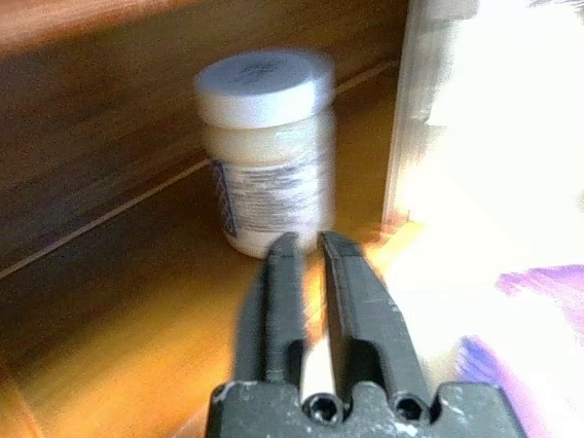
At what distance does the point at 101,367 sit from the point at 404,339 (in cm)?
15.1

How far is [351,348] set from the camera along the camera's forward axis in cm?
7.2

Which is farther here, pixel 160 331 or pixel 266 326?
pixel 160 331

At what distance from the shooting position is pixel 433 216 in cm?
24.1

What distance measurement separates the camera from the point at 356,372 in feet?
0.239

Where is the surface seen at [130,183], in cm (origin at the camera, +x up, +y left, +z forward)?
(2.4, 11.0, 27.4)

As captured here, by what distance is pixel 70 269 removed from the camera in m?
0.226

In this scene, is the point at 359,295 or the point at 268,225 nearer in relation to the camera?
the point at 359,295

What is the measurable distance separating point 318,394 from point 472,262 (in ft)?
0.601

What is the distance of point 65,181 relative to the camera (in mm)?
245

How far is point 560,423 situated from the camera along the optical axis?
0.144 m

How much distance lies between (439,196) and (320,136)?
0.088 metres

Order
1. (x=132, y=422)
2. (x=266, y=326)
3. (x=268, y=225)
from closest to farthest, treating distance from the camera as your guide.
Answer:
(x=266, y=326) → (x=132, y=422) → (x=268, y=225)

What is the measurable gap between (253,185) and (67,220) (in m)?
0.140

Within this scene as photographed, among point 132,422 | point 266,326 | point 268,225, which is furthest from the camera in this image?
point 268,225

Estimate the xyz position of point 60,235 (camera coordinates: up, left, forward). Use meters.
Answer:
(-0.011, 0.147, 0.252)

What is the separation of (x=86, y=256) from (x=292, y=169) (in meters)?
0.137

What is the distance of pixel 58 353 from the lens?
0.597 feet

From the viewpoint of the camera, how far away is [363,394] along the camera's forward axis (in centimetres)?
6.0

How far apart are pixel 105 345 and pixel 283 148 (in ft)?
0.399

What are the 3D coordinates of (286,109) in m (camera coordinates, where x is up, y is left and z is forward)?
(0.045, 0.002, 0.168)

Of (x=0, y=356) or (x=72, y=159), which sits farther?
(x=72, y=159)

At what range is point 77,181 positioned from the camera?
0.819 ft
